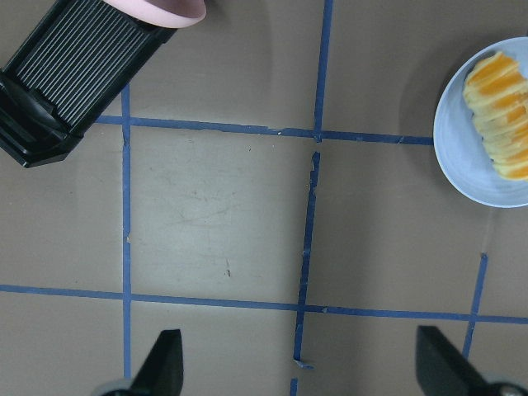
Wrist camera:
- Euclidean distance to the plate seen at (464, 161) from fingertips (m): 0.41
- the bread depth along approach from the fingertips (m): 0.28
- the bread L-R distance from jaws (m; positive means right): +0.24
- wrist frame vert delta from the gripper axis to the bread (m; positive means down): -0.15
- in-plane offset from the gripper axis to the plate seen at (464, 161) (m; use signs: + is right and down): (+0.24, -0.07)
